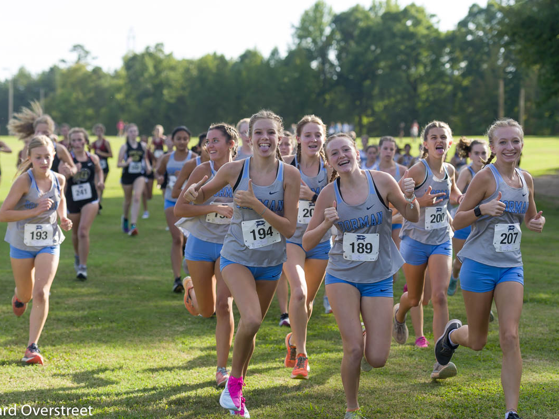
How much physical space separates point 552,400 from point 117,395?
10.7 ft

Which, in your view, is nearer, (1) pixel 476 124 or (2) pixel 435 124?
(2) pixel 435 124

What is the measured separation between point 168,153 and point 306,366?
576 centimetres

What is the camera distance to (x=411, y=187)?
481cm

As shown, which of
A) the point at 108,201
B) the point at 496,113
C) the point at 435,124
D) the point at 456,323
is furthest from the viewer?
the point at 496,113

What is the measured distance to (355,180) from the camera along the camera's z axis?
4.86m

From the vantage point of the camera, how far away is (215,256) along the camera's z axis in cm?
585

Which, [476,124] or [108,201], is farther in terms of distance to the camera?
[476,124]

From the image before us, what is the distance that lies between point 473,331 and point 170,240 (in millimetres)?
9831

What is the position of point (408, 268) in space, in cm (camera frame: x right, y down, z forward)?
(118, 54, 627)

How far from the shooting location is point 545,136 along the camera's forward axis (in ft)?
222

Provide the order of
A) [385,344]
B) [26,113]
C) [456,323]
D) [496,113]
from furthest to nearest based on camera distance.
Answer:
[496,113] > [26,113] > [456,323] > [385,344]

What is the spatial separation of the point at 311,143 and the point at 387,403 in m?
2.39

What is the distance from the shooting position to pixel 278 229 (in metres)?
4.77

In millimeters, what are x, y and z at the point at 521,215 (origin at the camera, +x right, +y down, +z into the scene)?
(1754, 42, 4985)

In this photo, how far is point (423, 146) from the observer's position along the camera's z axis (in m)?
6.56

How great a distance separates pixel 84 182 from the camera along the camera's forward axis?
374 inches

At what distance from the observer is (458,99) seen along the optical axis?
7496cm

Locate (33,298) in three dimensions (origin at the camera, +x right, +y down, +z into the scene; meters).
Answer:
(-2.19, 0.79, 6.02)

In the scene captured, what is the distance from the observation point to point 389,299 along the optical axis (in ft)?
15.5

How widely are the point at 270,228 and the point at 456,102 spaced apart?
2903 inches

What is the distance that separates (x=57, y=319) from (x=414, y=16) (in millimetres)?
75237

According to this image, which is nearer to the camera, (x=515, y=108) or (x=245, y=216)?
(x=245, y=216)
